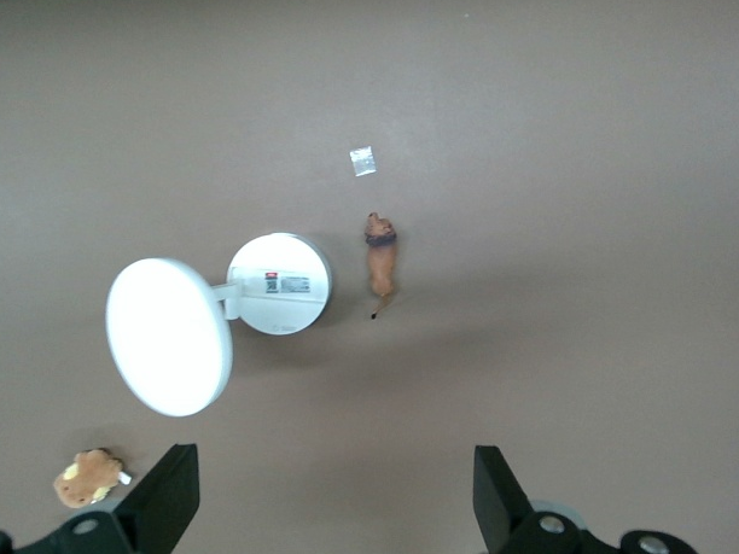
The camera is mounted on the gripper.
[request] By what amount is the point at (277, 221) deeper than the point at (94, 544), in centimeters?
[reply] 46.0
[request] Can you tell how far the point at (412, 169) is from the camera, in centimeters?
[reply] 54.0
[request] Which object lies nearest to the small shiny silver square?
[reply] The slender brown animal figure
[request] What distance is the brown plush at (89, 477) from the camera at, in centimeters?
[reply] 59.6
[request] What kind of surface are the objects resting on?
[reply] A plain, smooth greyish-brown surface
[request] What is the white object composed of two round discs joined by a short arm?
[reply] It appears to be a lamp with a round, brightly white head and a round base.
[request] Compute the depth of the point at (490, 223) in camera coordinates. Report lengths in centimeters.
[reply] 54.6
